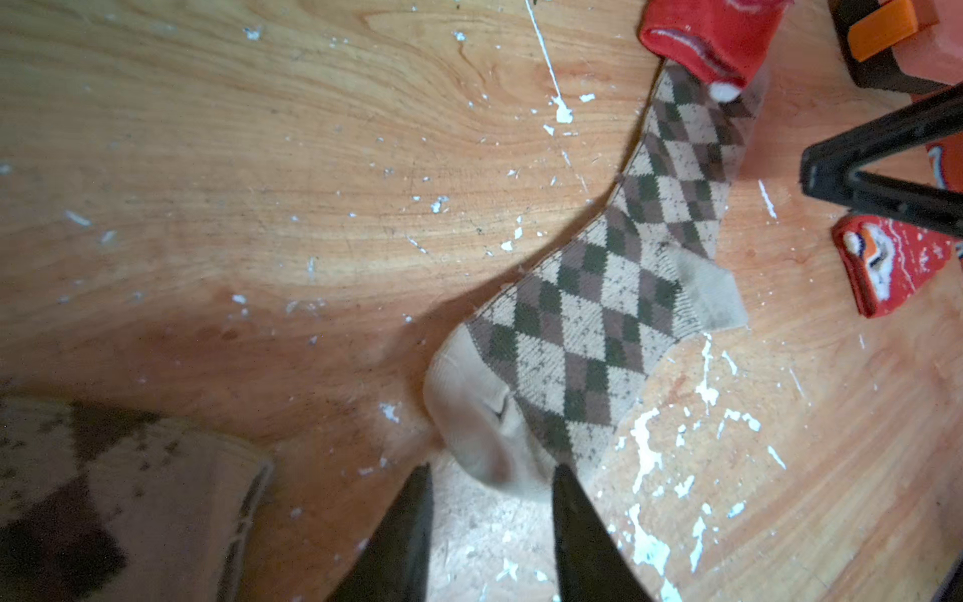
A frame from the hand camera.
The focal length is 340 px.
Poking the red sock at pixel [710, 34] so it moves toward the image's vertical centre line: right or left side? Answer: Right.
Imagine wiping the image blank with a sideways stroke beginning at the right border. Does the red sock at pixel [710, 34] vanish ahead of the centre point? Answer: Yes.
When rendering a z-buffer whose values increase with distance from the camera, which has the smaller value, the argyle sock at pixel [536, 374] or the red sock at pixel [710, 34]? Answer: The argyle sock.
